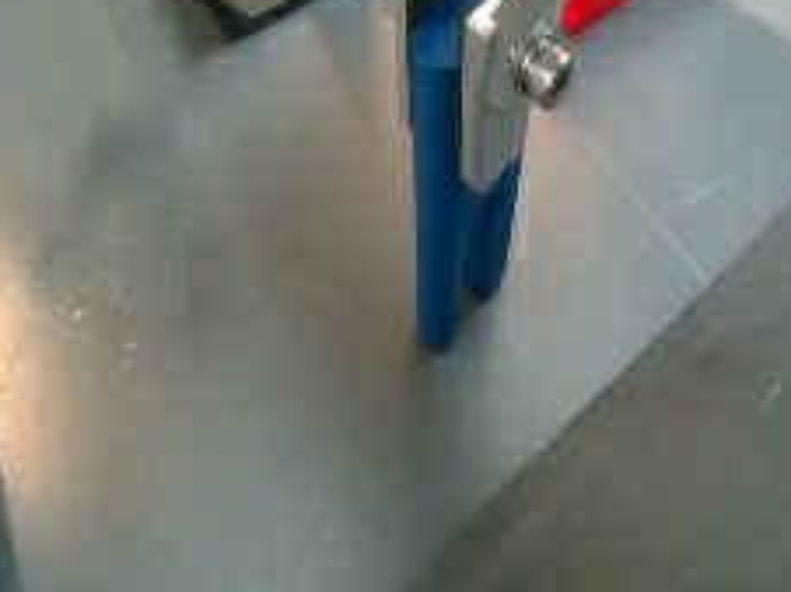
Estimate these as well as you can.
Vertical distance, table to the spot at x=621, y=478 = 3 cm
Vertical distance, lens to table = 19 cm
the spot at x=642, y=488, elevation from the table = 4 cm
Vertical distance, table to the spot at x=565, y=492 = 2 cm
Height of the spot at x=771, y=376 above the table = 4 cm
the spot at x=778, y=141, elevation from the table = 0 cm
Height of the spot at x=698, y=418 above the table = 4 cm
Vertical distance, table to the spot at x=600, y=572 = 4 cm
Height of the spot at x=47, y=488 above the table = 0 cm
